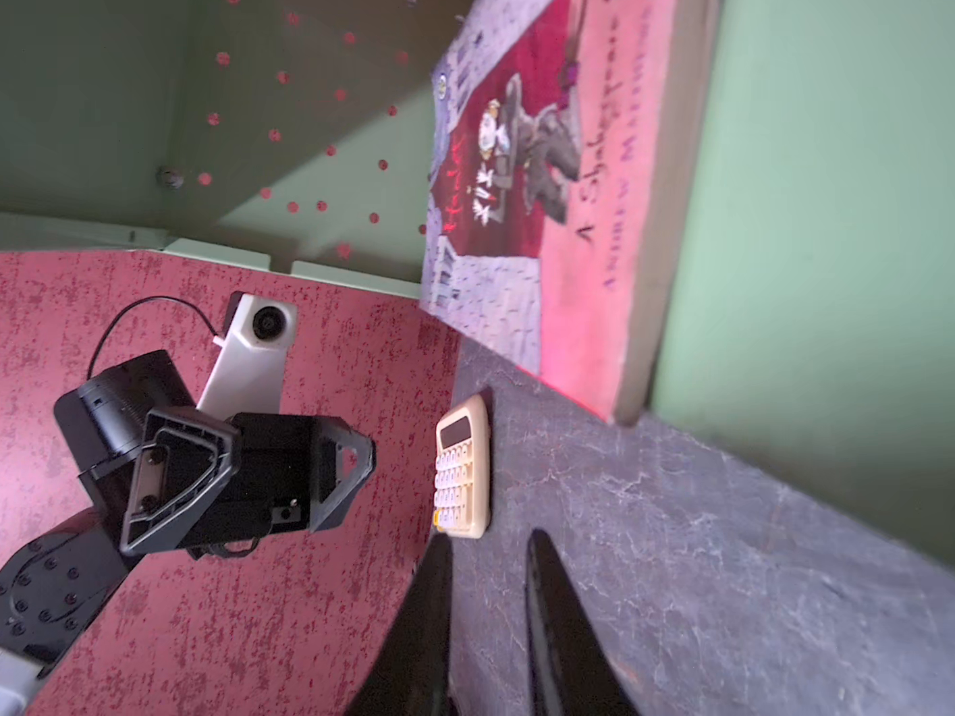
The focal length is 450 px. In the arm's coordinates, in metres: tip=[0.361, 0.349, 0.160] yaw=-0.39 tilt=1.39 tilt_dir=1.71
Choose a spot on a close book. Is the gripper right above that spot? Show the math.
Close book: pixel (572, 73)
Going straight down, the gripper lands at: (938, 578)
Offset right in the picture ~ 0.043 m (as if seen from straight overhead; perspective puts the point's pixel left of the landing spot)
Offset up in the picture ~ 0.100 m
Picture right, in the arm's axes = (cos(yaw), sin(yaw)) = (cos(-0.39), sin(-0.39)) = (0.925, -0.380)
Picture up, in the arm's axes = (-sin(yaw), cos(yaw)) = (0.380, 0.925)
Move = offset right * picture right + offset up * picture up = 0.043 * (0.925, -0.380) + 0.100 * (0.380, 0.925) = (0.078, 0.076) m
New position = tip + move = (0.361, 0.349) + (0.078, 0.076) = (0.439, 0.425) m
Distance to move = sqrt(0.078**2 + 0.076**2) = 0.109 m
Lined up (within 0.02 m)? 0.109 >= 0.02, so no
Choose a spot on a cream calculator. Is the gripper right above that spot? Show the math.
Cream calculator: pixel (464, 427)
Going straight down, the gripper lands at: (938, 578)
Offset right in the picture ~ -0.359 m
Offset up in the picture ~ 0.144 m
Picture right, in the arm's axes = (cos(yaw), sin(yaw)) = (cos(-0.39), sin(-0.39)) = (0.925, -0.380)
Picture up, in the arm's axes = (-sin(yaw), cos(yaw)) = (0.380, 0.925)
Move = offset right * picture right + offset up * picture up = -0.359 * (0.925, -0.380) + 0.144 * (0.380, 0.925) = (-0.277, 0.270) m
New position = tip + move = (0.361, 0.349) + (-0.277, 0.270) = (0.084, 0.619) m
Distance to move = sqrt((-0.277)**2 + 0.270**2) = 0.387 m
Lined up (within 0.02 m)? 0.387 >= 0.02, so no
